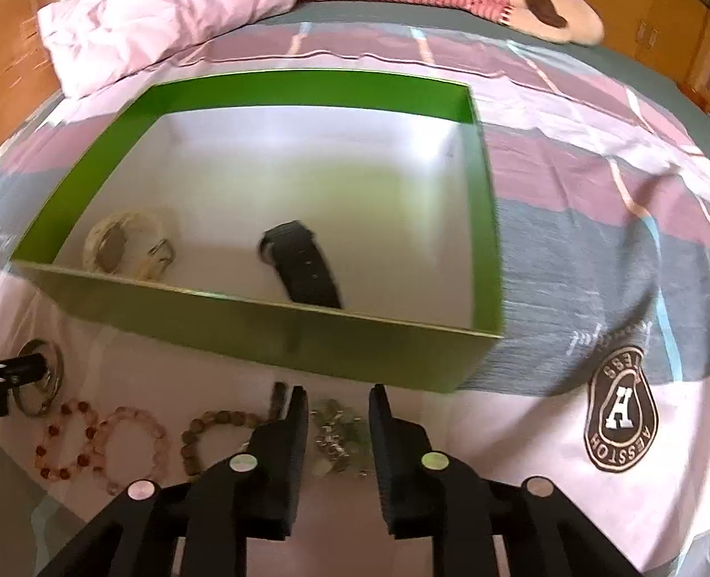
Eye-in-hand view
Which lies at a shorter distance from the camera: the bedspread located at (600,301) or the green box located at (255,330)? -> the green box
Find the depth of the cream watch located at (120,245). No need to be exact. Say it as you would aloud. -> two hundred three millimetres
For the log: distance between the bedspread located at (600,301) and the cream watch located at (120,245)? No need to be exact. Say it as you would aloud. -> three hundred forty-one millimetres
What's the depth of the spot at pixel (410,70) in this frame? No need to be exact. Say it as you would aloud. -> three hundred eighty-six millimetres
please estimate depth for the black watch located at (303,271)
No need to be exact. Say it as you would aloud. -> one hundred fifty-two millimetres
